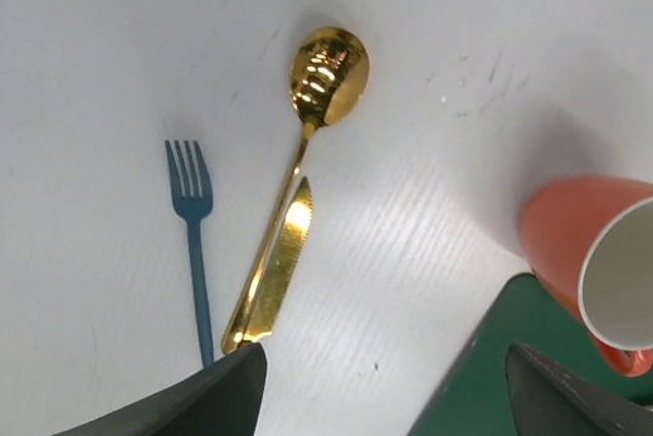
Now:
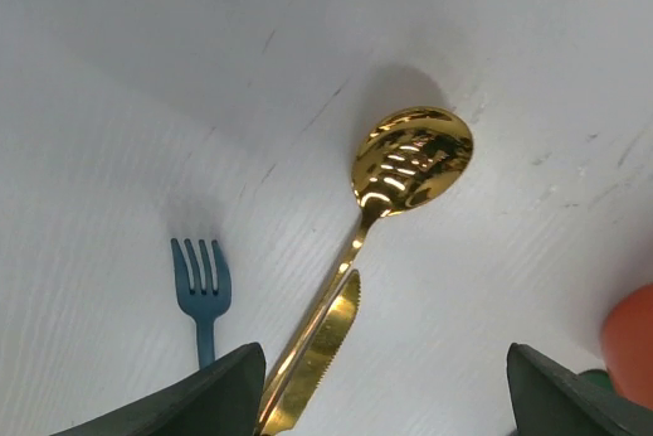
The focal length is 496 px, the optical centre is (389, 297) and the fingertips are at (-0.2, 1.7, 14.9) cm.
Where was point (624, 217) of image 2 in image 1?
[507, 123]
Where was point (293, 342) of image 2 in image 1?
[263, 243]
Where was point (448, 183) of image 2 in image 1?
[358, 90]
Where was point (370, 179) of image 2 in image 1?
[300, 86]
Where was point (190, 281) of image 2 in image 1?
[181, 186]
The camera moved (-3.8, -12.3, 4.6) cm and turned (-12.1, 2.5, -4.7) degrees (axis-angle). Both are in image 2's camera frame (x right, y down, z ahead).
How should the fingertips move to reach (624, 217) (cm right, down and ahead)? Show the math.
Match in image 1: (507, 123)
Lens distortion: small
Without the rotation = (507, 123) rotated by (12.1, -2.5, 4.7) degrees = (515, 8)
Disparity in y = 8 - 217 = -209 px
Pixels from centre = 8 - 297 = -289 px
Depth = (focal length · move down - pixels from centre · move ahead) / disparity = (496 · (-12.3) - (-289) · 4.6) / (-209) = (-6100.8 - (-1329.4)) / (-209) = -4771.4 / (-209) = 22.8 cm
Right of the camera = (x - centre x) · depth / focal length = (624 - 389) · 22.8 / 496 = 10.8 cm
Down from the camera = (y - centre y) · depth / focal length = (217 - 297) · 22.8 / 496 = -3.7 cm
Offset = (right, down, depth) - fingertips = (10.8, -3.7, 22.8) - (-0.2, 1.7, 14.9) = (11.0, -5.4, 7.9) cm
Between the fingers? no
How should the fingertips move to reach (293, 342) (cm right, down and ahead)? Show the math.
Match in image 1: (263, 243)
Lens distortion: small
Without the rotation = (263, 243) rotated by (12.1, -2.5, 4.7) degrees = (242, 120)
Disparity in y = 120 - 342 = -222 px
Pixels from centre = 120 - 297 = -177 px
Depth = (focal length · move down - pixels from centre · move ahead) / disparity = (496 · (-12.3) - (-177) · 4.6) / (-222) = (-6100.8 - (-814.2)) / (-222) = -5286.6 / (-222) = 23.8 cm
Right of the camera = (x - centre x) · depth / focal length = (293 - 389) · 23.8 / 496 = -4.6 cm
Down from the camera = (y - centre y) · depth / focal length = (342 - 297) · 23.8 / 496 = 2.2 cm
Offset = (right, down, depth) - fingertips = (-4.6, 2.2, 23.8) - (-0.2, 1.7, 14.9) = (-4.4, 0.5, 8.9) cm
Between the fingers? no
